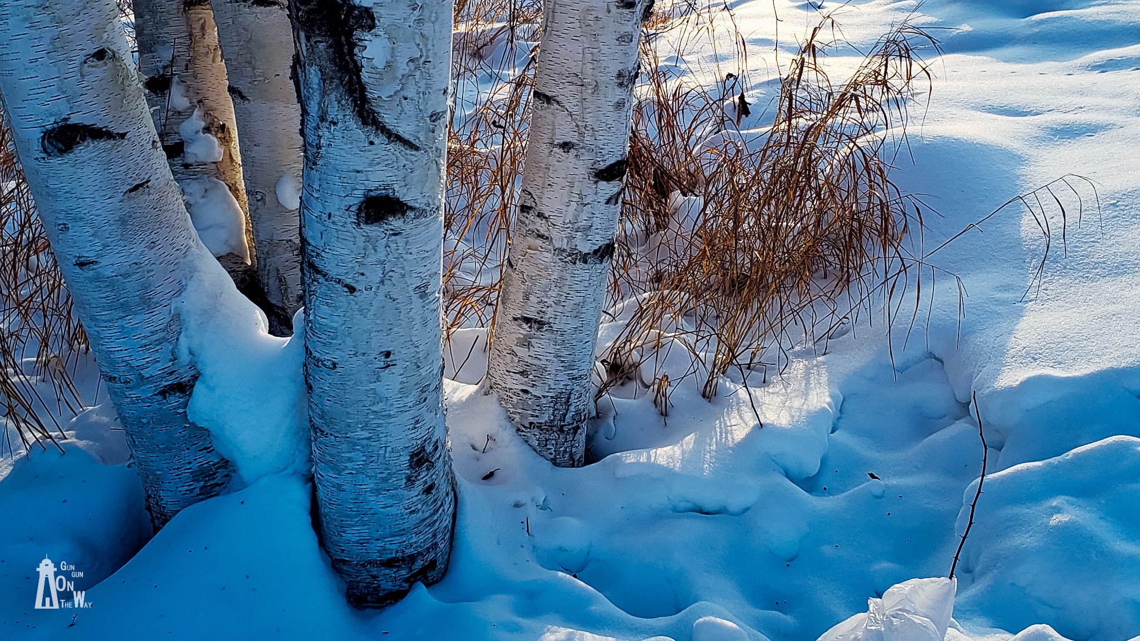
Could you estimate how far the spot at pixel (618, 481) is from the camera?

roughly 1.79 meters

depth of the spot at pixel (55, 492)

roughly 1.70 meters

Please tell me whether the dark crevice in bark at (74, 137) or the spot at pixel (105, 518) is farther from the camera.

the spot at pixel (105, 518)

